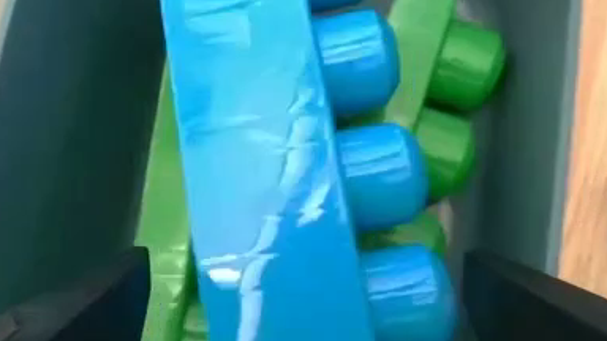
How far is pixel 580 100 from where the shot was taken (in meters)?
0.18

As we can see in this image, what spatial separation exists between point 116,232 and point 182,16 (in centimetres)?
8.5

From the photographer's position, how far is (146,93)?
179 mm

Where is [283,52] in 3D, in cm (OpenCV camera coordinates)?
(-0.5, -2.6, 11.4)

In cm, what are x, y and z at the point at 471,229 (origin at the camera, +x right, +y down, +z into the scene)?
(5.6, 2.0, 17.6)

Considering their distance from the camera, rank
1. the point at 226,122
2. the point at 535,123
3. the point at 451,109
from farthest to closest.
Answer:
the point at 451,109 → the point at 535,123 → the point at 226,122

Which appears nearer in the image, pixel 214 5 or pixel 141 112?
pixel 214 5

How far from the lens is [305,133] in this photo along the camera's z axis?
110 millimetres

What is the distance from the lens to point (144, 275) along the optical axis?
0.326 feet

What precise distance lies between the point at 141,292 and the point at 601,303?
7.8 cm

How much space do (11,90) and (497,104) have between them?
0.14 m

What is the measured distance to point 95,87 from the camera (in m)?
0.15

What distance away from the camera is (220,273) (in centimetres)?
10.6

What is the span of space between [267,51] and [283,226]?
0.04m

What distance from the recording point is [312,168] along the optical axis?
0.11 meters

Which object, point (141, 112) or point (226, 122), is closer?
point (226, 122)

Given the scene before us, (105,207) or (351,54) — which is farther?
(105,207)

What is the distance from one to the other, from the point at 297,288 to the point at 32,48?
0.09 metres

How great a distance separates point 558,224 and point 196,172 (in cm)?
8.7

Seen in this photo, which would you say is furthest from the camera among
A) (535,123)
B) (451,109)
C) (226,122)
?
(451,109)

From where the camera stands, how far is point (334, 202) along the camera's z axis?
4.24 inches

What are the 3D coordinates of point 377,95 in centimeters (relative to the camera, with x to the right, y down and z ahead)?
(1.7, -1.8, 12.4)

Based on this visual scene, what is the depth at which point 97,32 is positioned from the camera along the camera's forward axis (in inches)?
5.78
